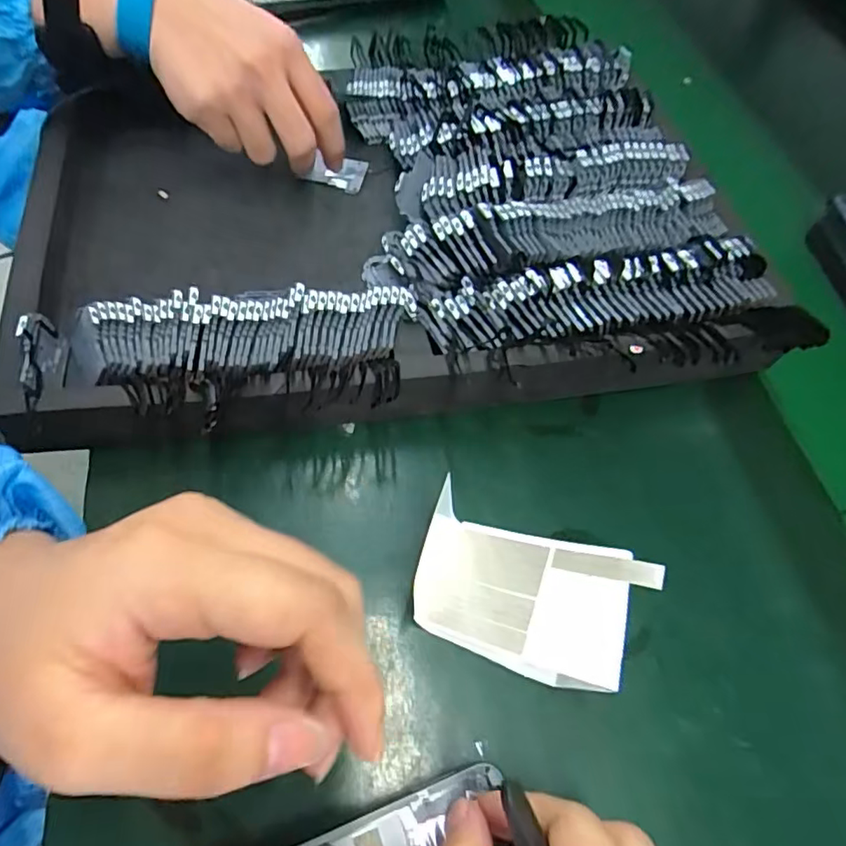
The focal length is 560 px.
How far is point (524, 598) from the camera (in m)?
0.233
